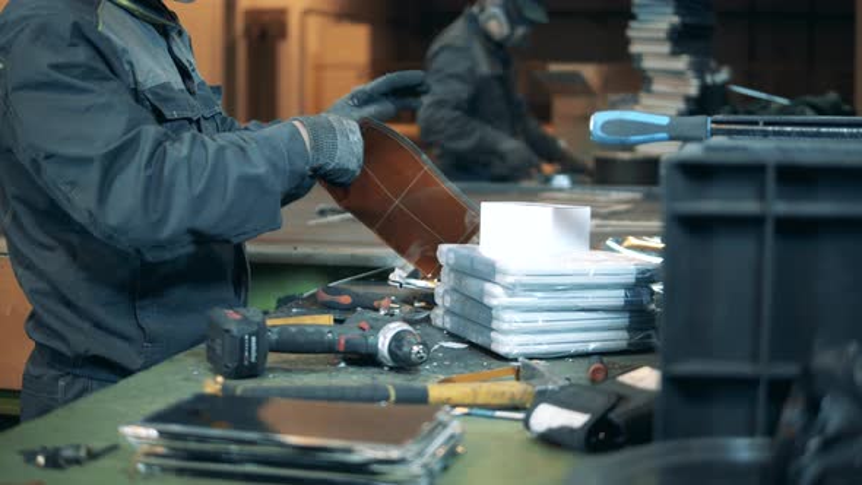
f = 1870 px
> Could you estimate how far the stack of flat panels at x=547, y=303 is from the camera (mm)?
1849 mm
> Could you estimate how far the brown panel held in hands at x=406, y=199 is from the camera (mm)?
2177 mm
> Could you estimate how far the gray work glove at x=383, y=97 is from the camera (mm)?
2233 mm
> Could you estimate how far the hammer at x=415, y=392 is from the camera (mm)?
1646 mm
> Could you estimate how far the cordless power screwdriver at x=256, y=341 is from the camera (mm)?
1755 mm
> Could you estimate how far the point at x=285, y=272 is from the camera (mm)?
2675 mm
